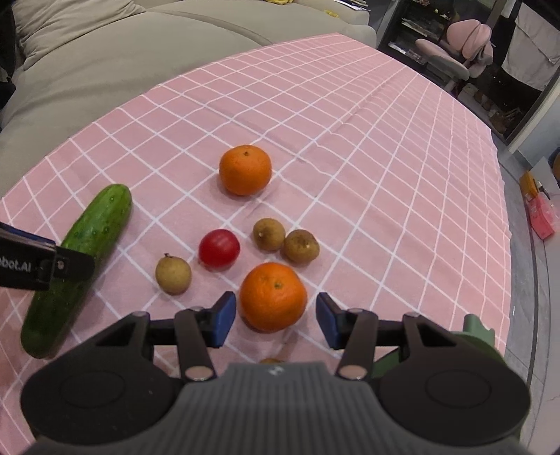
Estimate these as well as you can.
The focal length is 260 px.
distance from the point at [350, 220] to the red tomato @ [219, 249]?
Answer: 13.0 centimetres
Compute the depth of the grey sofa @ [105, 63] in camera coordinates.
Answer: 33.6 centimetres
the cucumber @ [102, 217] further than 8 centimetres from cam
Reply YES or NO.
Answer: YES
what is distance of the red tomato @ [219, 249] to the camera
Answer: 18.3 centimetres
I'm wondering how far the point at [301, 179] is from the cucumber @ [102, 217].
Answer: 18.8 centimetres
